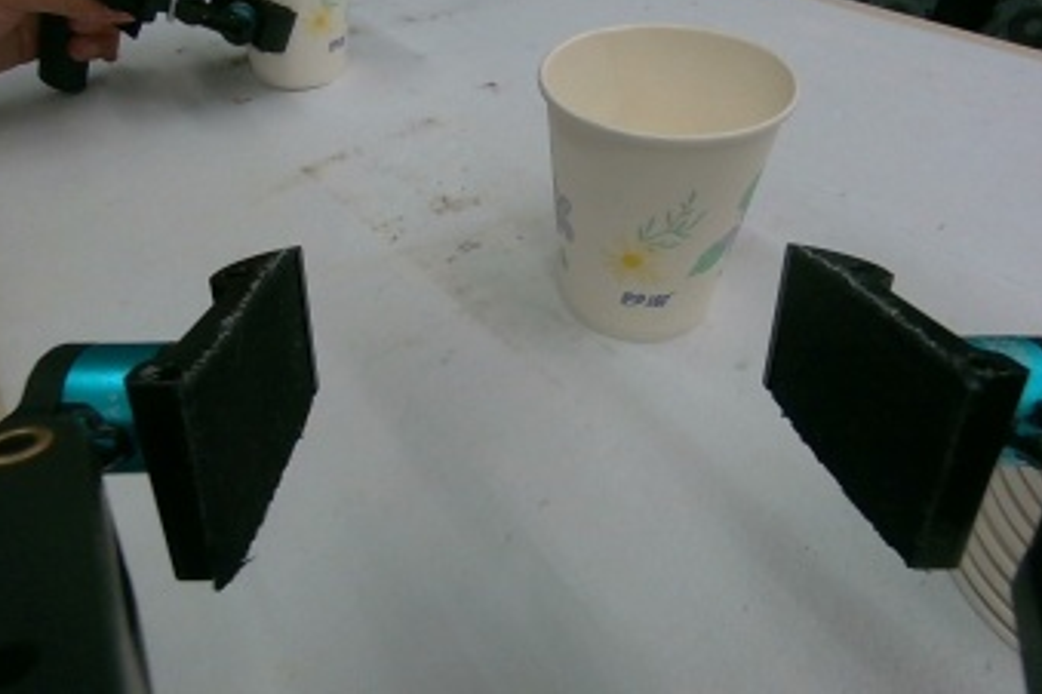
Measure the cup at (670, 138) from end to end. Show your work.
True span ≈ 9.9 cm
Edges: (670, 26), (670, 336)
Span in pixels = 336 - 26 = 310 px
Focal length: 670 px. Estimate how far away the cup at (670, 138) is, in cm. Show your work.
Distance from the camera = focal length * true span / span in pixels = 670 * 9.9 / 310 = 21.4 cm
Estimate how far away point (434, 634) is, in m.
0.157
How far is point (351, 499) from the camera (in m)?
0.184
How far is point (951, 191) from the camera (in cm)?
27.9
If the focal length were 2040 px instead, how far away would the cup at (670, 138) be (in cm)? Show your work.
Distance from the camera = focal length * true span / span in pixels = 2040 * 9.9 / 310 = 65.1 cm
